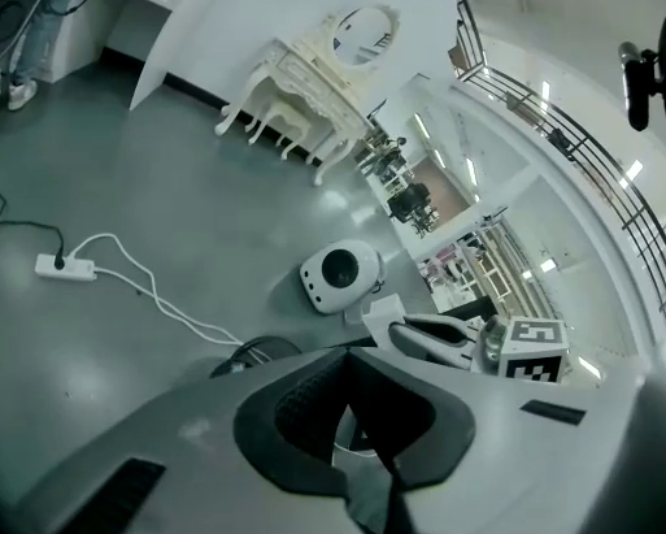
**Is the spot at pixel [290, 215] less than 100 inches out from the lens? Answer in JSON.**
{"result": true}

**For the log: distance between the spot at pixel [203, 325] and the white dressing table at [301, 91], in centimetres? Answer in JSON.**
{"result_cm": 143.6}

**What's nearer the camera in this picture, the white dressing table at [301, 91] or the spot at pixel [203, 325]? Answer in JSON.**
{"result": "spot at pixel [203, 325]"}

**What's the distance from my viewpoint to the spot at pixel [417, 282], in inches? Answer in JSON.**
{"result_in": 104.6}

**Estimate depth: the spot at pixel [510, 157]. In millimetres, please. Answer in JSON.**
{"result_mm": 2402}

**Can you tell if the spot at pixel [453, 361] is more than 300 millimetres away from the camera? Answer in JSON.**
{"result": false}

